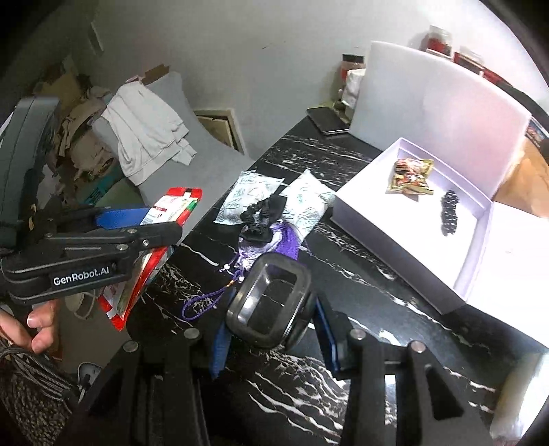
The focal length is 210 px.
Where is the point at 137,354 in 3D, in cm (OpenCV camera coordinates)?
(-5.1, 4.5, 5.9)

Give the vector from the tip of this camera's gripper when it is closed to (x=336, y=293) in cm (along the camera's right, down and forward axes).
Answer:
(8.1, 3.8, 13.3)

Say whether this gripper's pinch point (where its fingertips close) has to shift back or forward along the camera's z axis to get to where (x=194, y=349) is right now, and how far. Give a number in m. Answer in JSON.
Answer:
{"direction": "back", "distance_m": 0.059}

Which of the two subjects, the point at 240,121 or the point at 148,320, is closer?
the point at 148,320

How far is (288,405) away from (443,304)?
0.234 m

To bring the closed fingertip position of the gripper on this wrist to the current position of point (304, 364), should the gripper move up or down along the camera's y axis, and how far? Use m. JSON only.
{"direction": "down", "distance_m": 0.118}

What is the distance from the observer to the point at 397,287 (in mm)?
248

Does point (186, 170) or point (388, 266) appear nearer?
point (388, 266)

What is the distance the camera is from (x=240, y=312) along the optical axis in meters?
0.099

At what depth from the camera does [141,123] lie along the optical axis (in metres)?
0.656

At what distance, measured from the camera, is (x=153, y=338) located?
261mm

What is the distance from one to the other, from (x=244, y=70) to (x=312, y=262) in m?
0.765

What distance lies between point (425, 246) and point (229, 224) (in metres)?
0.322

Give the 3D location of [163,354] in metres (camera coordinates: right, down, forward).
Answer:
(-0.043, 0.047, 0.066)

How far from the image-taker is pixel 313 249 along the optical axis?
0.301 metres

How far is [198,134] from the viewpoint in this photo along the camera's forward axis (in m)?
0.863

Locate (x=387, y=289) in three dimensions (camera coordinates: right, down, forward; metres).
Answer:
(0.154, 0.071, 0.251)

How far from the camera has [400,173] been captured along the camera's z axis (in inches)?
11.99

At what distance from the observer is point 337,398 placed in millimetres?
189

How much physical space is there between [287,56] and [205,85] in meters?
0.468

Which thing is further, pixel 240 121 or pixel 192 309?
pixel 240 121

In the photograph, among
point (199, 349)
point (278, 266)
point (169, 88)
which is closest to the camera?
point (199, 349)

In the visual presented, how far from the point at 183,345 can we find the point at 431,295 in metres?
0.286

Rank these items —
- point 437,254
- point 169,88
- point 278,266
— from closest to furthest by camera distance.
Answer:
1. point 278,266
2. point 437,254
3. point 169,88

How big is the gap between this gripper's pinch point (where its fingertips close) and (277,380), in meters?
0.162

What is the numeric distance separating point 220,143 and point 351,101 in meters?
0.686

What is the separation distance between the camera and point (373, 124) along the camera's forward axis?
1.239ft
